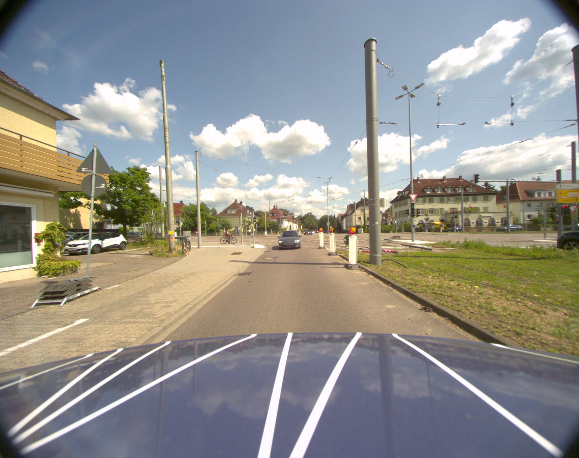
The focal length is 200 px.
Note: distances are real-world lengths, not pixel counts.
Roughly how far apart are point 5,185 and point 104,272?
411 cm

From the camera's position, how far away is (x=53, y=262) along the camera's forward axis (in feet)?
25.3

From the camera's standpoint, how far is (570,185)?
17691mm

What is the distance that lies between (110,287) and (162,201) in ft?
56.9

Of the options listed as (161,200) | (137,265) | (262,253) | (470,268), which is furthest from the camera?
(161,200)

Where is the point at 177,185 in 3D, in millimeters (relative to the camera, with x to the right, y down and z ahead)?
(-7529, -3007, 13489)

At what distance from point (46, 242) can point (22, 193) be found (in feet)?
6.10

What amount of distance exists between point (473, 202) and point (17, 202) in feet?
255

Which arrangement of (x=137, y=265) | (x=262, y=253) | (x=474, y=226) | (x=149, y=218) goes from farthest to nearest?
(x=474, y=226) → (x=149, y=218) → (x=262, y=253) → (x=137, y=265)

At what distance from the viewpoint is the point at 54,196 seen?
309 inches

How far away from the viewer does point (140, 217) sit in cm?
2086

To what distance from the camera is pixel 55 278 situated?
734cm

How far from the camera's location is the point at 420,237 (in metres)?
26.7

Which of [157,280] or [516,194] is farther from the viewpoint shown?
[516,194]

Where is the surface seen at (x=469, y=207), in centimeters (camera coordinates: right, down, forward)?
(4938, -659, 5611)

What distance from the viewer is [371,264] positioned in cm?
776

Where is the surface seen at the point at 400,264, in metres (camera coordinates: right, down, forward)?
(4.77, 1.44, 8.81)

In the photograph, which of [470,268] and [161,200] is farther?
[161,200]

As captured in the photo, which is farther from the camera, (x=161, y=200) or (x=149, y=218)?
(x=161, y=200)

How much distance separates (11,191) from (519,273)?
1703cm

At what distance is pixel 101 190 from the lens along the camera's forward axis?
5.46 metres

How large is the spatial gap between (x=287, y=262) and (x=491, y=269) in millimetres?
8009

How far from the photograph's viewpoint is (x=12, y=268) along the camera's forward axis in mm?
6759
